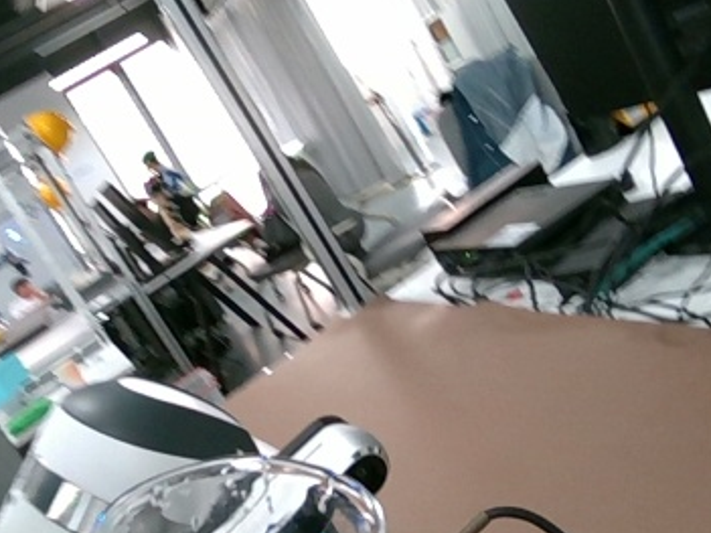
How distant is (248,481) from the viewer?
0.519ft

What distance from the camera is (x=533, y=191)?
1.244 m

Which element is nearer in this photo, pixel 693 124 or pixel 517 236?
pixel 693 124

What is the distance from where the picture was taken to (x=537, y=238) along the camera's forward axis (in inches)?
41.09

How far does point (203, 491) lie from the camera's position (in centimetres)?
15.6

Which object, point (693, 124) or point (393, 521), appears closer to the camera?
point (393, 521)

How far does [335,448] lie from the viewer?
0.297 m

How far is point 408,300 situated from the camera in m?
1.228

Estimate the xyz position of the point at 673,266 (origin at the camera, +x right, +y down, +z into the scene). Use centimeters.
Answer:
(33.4, 0.1, 84.9)

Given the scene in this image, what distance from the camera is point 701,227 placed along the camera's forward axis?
866mm

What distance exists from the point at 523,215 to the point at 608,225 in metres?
0.191

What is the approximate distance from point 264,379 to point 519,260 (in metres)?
0.455

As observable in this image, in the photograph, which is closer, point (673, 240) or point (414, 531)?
point (414, 531)

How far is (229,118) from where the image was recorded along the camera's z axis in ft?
4.173

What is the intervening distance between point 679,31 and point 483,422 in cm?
45.6

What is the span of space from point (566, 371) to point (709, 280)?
0.169m

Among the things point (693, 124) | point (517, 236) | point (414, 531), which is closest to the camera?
point (414, 531)

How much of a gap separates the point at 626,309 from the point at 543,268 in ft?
0.562

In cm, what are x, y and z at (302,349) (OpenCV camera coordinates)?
(-8.8, 13.7, 128.0)

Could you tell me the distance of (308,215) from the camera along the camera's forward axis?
4.264 ft

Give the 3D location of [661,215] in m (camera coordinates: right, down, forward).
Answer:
(0.342, -0.055, 0.909)

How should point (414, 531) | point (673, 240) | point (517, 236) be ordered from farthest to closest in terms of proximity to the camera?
point (517, 236), point (673, 240), point (414, 531)

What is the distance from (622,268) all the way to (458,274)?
337 mm
